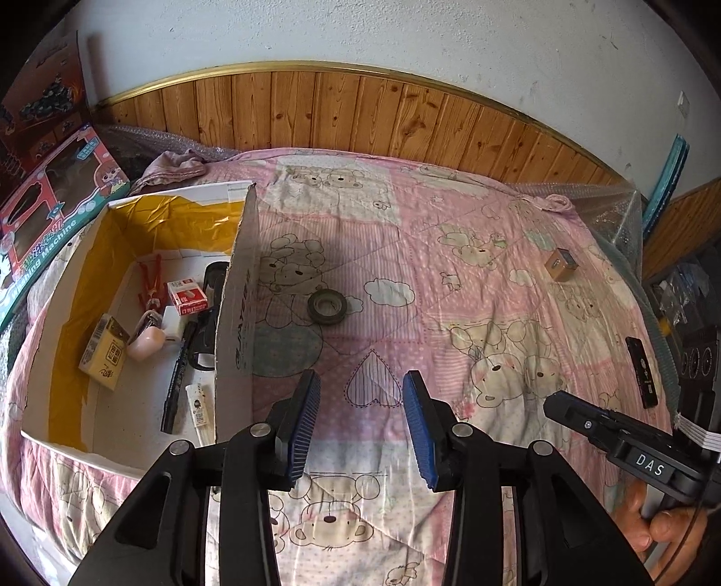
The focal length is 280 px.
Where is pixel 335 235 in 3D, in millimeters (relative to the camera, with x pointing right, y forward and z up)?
(-38, 420, 110)

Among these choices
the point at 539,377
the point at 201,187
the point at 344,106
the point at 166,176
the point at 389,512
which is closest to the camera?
the point at 389,512

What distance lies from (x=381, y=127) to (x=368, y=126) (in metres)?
0.028

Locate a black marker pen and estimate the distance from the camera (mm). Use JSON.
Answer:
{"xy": [180, 374], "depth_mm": 248}

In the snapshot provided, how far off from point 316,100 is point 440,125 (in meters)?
0.281

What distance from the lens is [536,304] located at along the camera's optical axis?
405mm

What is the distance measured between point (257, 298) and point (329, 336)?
0.106 m

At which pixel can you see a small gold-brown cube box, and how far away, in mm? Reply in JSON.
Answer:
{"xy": [560, 264], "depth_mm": 439}

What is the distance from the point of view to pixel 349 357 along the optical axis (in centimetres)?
31.0

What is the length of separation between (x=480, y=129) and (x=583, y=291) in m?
0.441

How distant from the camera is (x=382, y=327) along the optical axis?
338 millimetres

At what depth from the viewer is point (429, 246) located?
44.1cm

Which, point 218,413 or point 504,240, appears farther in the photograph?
point 504,240

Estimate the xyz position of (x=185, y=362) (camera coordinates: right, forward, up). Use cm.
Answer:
(-19.5, 26.0, -6.3)

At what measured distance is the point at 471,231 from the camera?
1.618ft

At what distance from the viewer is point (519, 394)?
0.299 m

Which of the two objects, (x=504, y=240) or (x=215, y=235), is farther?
(x=504, y=240)

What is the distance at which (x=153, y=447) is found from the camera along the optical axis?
20.4cm

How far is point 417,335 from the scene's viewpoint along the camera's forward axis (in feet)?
1.112
